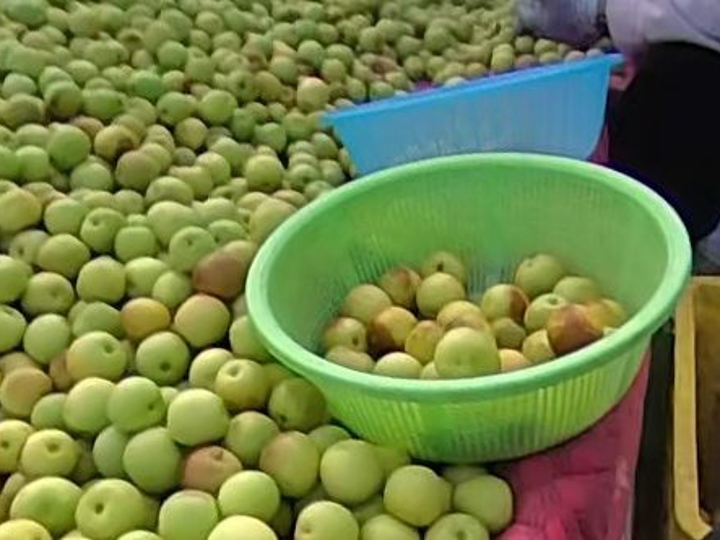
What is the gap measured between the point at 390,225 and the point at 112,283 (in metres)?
0.22

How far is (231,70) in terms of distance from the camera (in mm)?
1145

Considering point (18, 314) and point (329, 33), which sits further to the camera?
point (329, 33)

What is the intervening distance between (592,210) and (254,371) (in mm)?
290

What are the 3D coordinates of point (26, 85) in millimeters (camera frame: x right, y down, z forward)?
(-344, -190, 980)

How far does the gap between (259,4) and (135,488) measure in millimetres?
1183

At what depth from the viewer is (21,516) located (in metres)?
0.52

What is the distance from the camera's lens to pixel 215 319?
631mm

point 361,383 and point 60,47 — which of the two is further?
point 60,47

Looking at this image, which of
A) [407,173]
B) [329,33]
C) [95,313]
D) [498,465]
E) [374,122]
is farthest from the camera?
[329,33]

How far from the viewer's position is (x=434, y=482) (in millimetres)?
499

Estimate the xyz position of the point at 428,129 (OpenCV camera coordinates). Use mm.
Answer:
(65, -135, 902)

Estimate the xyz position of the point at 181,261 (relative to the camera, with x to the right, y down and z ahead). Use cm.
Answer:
(-12.7, -0.6, 67.3)

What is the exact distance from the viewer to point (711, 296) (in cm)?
93.0

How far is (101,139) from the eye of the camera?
0.88m

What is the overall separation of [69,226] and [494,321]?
340 millimetres

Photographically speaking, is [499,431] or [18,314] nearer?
[499,431]

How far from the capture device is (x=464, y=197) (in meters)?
0.75

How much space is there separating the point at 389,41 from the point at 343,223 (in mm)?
936

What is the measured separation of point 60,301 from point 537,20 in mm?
1114

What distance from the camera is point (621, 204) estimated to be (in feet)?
2.19

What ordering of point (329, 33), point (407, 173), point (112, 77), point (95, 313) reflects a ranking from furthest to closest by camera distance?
point (329, 33) → point (112, 77) → point (407, 173) → point (95, 313)

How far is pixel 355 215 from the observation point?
72.6 cm
